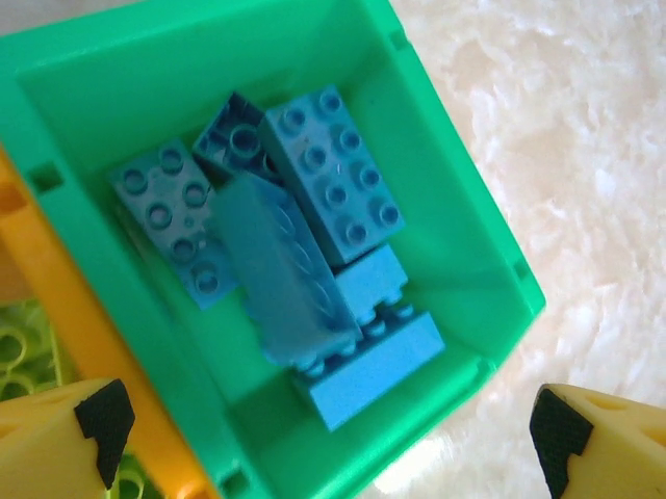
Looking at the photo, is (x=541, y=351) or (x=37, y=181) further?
(x=541, y=351)

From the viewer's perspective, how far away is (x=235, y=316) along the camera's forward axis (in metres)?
0.184

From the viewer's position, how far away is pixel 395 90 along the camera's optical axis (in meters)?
0.142

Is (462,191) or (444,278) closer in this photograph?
(462,191)

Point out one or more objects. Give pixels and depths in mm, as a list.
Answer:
- green container (458, 178): 139 mm

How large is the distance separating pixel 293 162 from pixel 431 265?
7.4cm

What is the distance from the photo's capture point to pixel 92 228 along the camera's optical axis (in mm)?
99

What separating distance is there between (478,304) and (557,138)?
0.162 meters

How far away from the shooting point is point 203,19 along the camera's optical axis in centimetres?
11.4

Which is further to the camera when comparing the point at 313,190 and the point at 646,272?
the point at 646,272

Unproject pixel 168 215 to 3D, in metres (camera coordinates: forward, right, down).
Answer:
(0.158, -0.061, -0.014)

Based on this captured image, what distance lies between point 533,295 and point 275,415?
0.120 metres

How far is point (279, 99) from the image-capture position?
187 millimetres

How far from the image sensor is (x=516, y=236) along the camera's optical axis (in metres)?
0.245

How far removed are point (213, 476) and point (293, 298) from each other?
0.055m

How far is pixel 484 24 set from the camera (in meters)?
0.251

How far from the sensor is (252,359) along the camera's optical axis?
18.4 cm

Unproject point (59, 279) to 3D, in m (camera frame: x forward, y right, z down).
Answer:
(0.097, -0.064, 0.006)
